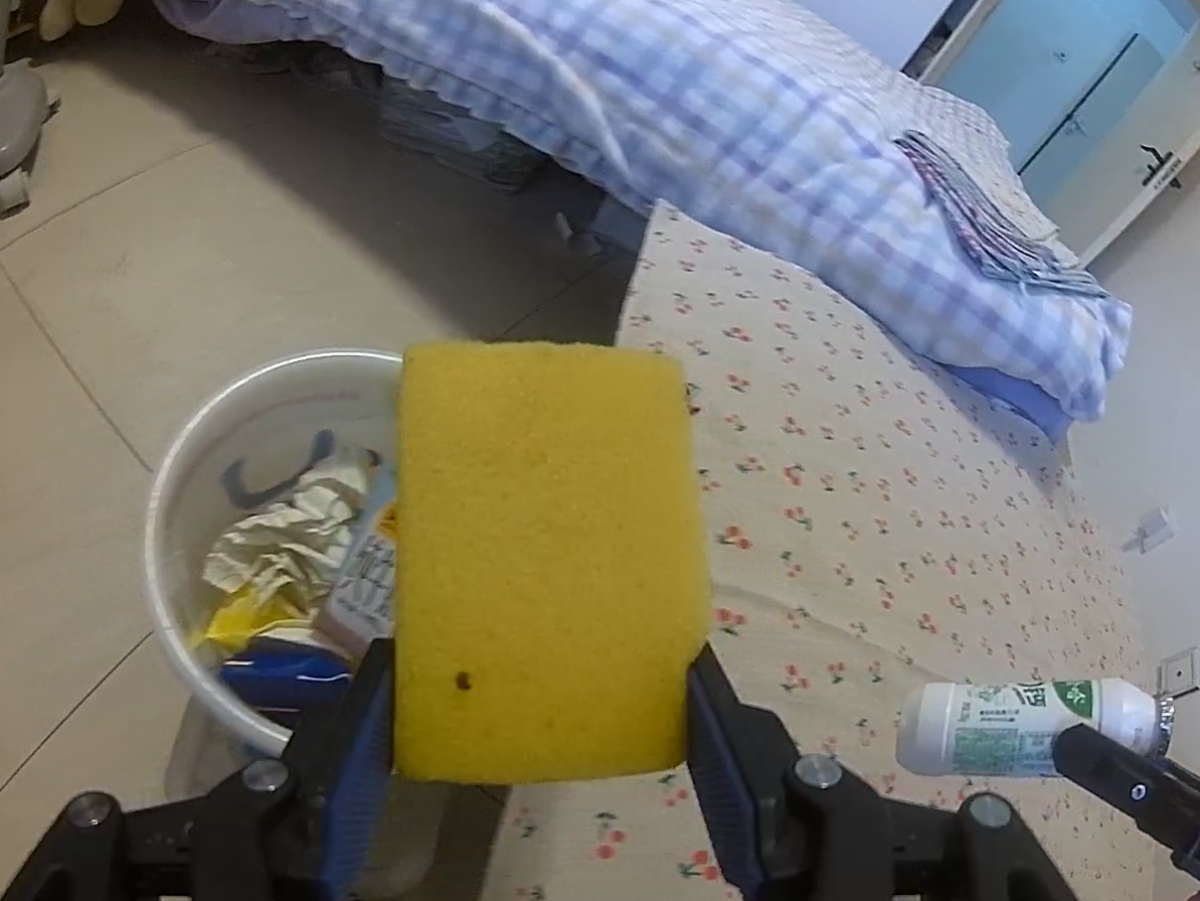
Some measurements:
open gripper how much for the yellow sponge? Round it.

approximately 6 centimetres

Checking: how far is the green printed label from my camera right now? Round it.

approximately 16 centimetres

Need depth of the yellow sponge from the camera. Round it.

approximately 11 centimetres

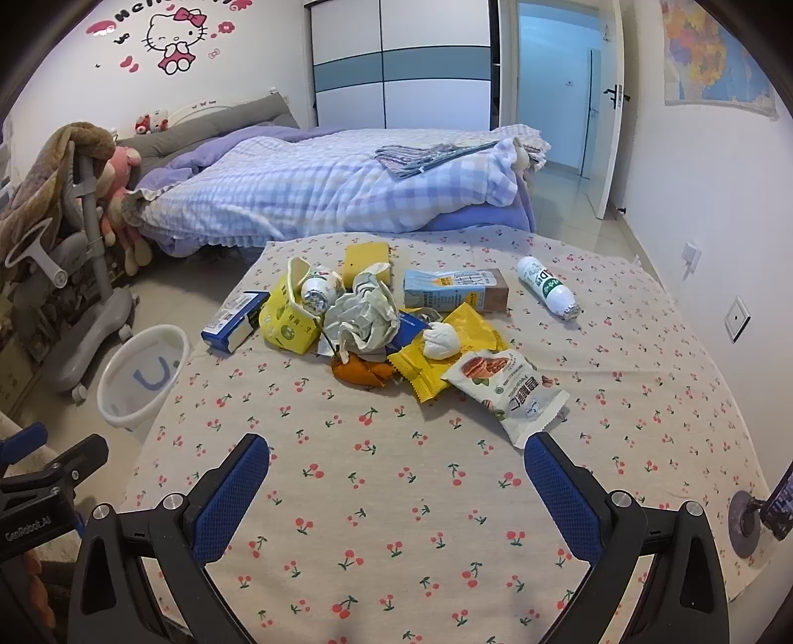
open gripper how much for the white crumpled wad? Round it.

approximately 3 centimetres

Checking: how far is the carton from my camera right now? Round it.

approximately 33 centimetres

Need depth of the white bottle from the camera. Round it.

approximately 35 centimetres

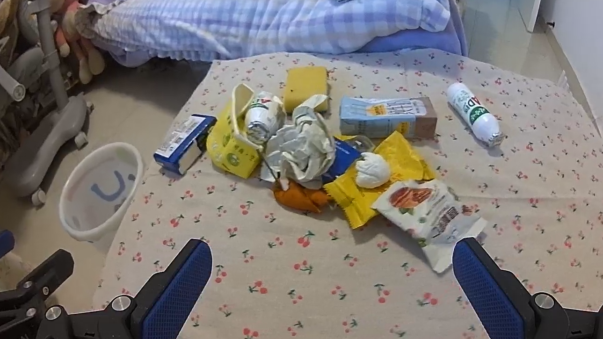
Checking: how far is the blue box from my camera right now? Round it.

approximately 34 centimetres

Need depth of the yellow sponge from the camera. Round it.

approximately 40 centimetres

